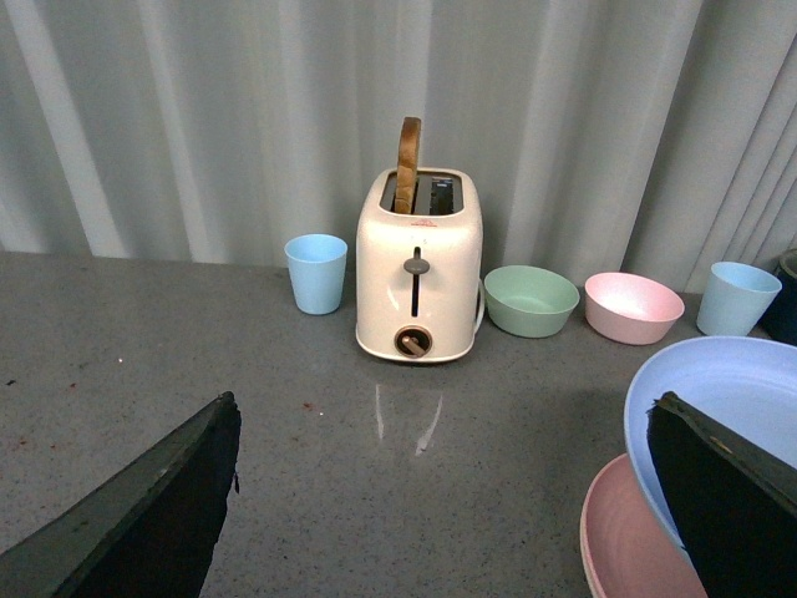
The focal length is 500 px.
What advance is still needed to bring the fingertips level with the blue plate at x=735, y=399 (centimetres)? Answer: Looks like 19.4 cm.
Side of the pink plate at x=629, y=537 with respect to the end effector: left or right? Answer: From what I can see, right.
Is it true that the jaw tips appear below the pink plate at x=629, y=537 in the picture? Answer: No.
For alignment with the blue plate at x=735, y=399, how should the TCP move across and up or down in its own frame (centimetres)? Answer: It's 23.3 cm right and 16.4 cm down.
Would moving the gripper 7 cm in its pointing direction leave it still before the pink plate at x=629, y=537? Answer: Yes
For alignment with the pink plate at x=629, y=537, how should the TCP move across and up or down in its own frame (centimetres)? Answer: You'd move 16.8 cm right and 27.1 cm down.
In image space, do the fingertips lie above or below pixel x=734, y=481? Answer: In the photo, the fingertips are above pixel x=734, y=481.
